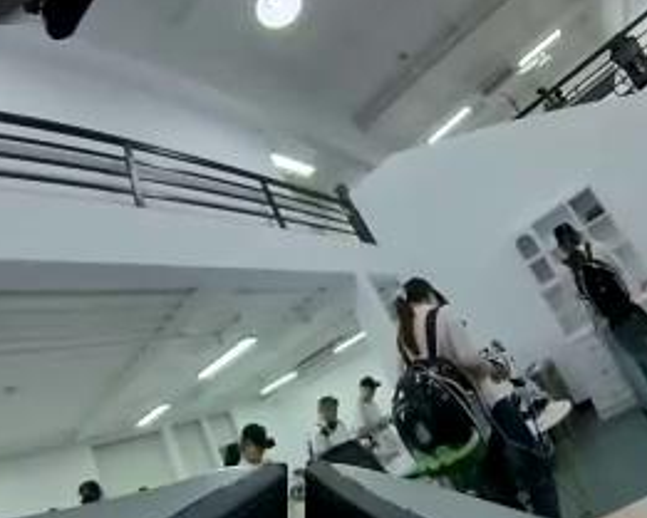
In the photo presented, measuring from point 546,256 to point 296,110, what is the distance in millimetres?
4225

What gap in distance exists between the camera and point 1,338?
88.26 inches

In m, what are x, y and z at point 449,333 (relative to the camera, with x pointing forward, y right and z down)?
(1.502, 0.526, 0.303)

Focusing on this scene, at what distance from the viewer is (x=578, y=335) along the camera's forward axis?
2919 mm

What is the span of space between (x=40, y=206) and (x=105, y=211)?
0.388 meters

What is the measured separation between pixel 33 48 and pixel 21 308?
264.1 centimetres

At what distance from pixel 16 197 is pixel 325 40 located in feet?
16.647

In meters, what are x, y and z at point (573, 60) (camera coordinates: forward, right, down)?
(7.046, 5.536, -4.413)

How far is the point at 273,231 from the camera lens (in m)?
3.198

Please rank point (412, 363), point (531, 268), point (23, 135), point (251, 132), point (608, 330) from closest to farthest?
point (412, 363) → point (23, 135) → point (608, 330) → point (531, 268) → point (251, 132)

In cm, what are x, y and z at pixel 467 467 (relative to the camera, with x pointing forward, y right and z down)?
(120.4, 53.0, 74.4)

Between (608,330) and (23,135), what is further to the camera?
(608,330)

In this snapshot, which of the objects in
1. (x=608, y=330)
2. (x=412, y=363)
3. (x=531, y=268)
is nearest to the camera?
(x=412, y=363)

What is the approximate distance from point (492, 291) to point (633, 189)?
1.693m

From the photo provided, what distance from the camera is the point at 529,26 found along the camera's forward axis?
21.153 ft

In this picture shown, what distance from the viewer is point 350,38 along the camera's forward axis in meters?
5.510

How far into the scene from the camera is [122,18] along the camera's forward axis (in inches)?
147.51

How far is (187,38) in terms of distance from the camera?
14.384 feet

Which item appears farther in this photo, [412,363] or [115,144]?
[115,144]

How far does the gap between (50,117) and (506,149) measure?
4325 mm

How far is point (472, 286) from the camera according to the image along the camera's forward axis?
3.824 m

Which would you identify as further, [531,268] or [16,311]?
[531,268]

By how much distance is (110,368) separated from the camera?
362.3 centimetres
